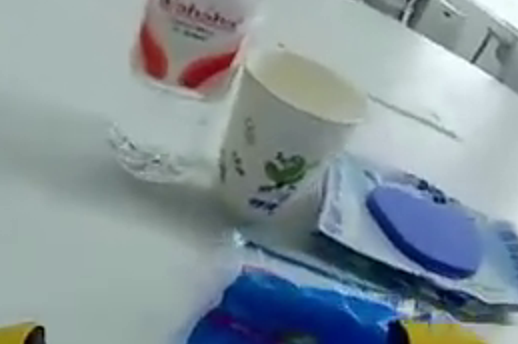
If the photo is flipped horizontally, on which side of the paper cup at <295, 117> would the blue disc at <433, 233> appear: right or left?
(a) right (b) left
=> (b) left
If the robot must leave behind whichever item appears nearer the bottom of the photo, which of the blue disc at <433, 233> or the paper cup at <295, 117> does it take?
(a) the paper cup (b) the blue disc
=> (a) the paper cup
